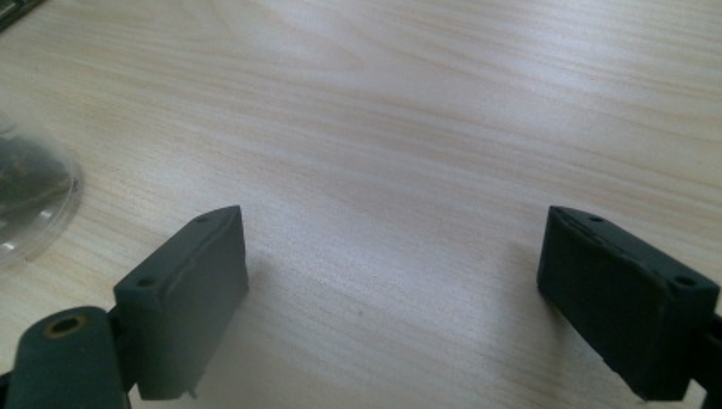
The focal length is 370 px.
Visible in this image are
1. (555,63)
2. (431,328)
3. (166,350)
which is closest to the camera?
(166,350)

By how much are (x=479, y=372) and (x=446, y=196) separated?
2.12 inches

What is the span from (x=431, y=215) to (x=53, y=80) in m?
0.166

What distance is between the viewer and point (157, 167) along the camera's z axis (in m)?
0.133

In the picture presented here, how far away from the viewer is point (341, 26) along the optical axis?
0.163m

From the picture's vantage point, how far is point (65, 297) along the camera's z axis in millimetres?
113

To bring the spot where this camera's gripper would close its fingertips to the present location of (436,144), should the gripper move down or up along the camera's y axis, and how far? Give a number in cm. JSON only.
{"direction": "up", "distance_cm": 2.8}

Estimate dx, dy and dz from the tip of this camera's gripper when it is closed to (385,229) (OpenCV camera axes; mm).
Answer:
(-1, 2, 7)

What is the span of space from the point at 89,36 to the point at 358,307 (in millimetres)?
172

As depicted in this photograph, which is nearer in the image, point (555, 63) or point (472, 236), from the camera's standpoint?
point (472, 236)

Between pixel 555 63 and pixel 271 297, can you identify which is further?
pixel 555 63

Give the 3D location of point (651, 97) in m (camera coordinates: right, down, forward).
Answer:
(0.112, -0.041, 0.142)

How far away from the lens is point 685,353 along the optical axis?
0.062 m

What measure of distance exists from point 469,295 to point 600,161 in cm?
7.0

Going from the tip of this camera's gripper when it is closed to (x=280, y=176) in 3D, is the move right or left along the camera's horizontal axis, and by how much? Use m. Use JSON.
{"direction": "left", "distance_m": 0.037}

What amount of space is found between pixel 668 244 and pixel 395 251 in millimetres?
85

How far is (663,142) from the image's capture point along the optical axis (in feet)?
0.435

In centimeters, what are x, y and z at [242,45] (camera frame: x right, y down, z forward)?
(-5.1, -6.9, 16.0)

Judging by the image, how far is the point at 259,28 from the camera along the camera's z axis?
164 millimetres

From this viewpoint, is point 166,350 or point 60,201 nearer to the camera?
point 166,350

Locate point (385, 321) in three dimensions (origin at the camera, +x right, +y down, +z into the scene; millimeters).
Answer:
(7, 34, 106)

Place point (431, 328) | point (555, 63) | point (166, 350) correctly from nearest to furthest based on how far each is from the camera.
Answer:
point (166, 350) → point (431, 328) → point (555, 63)

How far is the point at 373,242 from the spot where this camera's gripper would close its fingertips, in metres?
0.009

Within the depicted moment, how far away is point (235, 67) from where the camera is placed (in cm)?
15.4

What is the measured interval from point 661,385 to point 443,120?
0.100 m

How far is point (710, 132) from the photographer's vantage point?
13.4 centimetres

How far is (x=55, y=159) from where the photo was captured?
131 mm
